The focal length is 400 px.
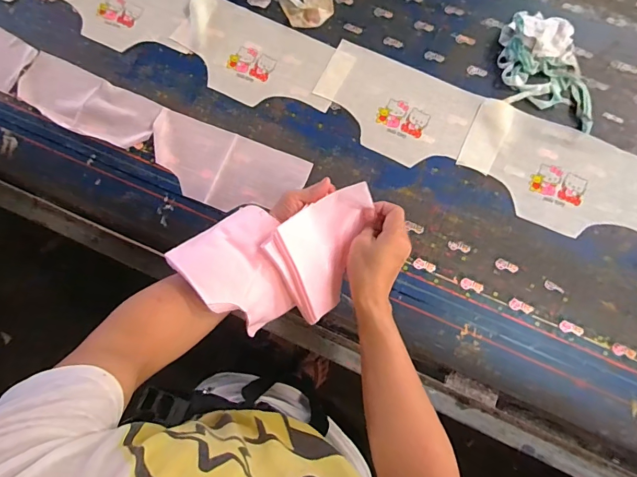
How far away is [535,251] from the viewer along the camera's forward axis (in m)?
0.646

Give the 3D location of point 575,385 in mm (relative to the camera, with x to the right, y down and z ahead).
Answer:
(374, 216, 618)

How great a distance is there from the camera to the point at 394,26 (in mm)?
732

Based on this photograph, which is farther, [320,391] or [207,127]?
[320,391]

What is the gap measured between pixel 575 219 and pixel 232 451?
0.608 meters

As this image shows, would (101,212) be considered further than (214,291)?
Yes

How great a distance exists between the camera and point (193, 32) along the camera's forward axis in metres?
0.719

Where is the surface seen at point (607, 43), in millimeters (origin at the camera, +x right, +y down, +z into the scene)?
(496, -338, 732)

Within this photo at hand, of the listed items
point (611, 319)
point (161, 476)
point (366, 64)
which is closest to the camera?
point (161, 476)

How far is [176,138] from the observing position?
0.672m

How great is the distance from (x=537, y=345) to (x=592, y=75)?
46.2 cm

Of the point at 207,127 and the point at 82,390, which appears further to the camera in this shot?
the point at 207,127

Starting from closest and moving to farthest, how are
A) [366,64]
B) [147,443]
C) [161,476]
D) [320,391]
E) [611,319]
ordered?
[161,476]
[147,443]
[611,319]
[366,64]
[320,391]

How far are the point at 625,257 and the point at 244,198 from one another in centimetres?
59.4

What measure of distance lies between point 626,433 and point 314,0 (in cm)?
85.7

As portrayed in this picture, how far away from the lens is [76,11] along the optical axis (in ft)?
2.407

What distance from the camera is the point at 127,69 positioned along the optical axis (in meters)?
0.707

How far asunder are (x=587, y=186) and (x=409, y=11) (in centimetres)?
42.6

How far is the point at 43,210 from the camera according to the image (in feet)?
2.136

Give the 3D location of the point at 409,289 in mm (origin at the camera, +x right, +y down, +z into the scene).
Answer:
(140, 80, 637)

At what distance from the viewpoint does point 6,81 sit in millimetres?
687

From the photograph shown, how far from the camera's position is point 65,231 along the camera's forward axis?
2.128 ft

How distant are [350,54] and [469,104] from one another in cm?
22.1
